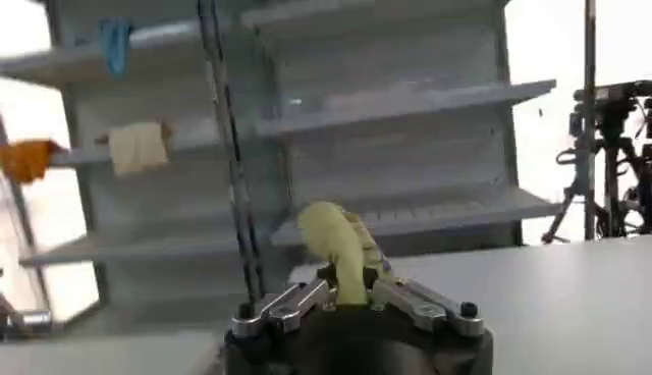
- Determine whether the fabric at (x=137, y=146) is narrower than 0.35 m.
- yes
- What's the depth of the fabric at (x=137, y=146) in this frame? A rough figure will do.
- 1.09 m
